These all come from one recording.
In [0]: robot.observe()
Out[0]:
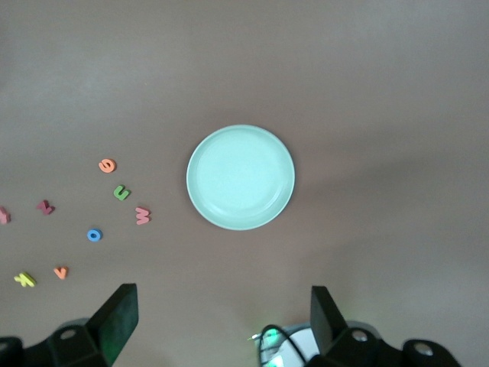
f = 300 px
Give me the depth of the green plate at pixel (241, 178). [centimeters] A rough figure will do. Roughly 56 centimeters.
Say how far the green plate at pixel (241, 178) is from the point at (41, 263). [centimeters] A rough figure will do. Roughly 45 centimeters.
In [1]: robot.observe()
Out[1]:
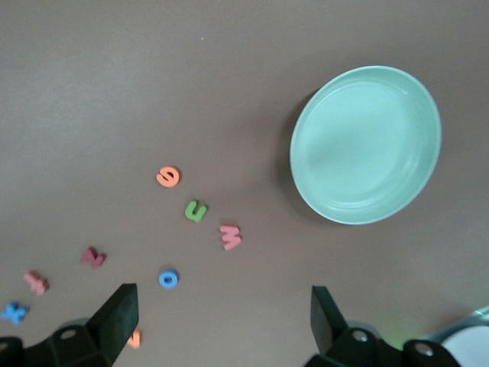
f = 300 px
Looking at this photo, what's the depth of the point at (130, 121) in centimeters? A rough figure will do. Roughly 35 centimeters.
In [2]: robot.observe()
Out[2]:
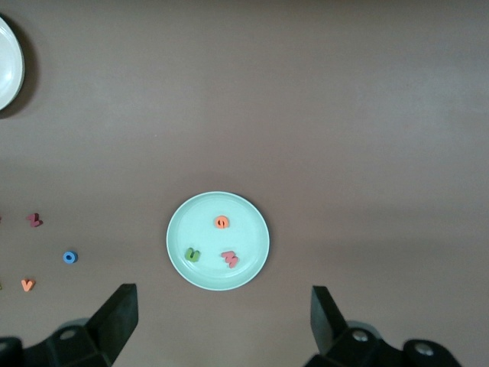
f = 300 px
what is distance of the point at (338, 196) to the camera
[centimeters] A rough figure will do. Roughly 57 centimeters.
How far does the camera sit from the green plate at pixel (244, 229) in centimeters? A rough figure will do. Roughly 58 centimeters.
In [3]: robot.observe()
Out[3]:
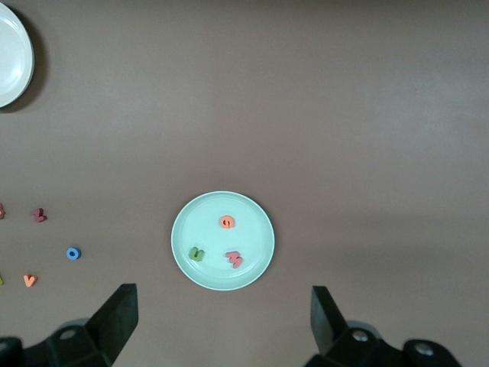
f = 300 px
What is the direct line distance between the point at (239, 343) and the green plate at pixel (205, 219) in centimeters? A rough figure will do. Roughly 28 centimeters.
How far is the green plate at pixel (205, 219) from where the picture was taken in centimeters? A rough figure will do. Roughly 58 centimeters.
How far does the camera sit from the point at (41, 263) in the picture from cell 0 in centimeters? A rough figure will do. Roughly 60 centimeters.
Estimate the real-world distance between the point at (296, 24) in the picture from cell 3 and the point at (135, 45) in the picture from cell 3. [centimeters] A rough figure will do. Roughly 30 centimeters.
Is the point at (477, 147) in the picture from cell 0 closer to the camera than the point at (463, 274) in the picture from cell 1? No.
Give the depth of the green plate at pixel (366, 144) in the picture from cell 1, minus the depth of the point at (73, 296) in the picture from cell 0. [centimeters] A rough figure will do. -24 centimeters.
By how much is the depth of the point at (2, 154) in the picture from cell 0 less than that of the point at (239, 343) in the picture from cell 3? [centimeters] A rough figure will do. 9 centimeters.
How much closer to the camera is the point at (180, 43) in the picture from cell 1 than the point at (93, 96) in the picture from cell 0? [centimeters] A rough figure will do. 18 centimeters.
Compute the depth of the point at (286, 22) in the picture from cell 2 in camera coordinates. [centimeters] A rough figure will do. Roughly 53 centimeters.
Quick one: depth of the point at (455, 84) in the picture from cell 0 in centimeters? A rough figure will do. Roughly 53 centimeters.
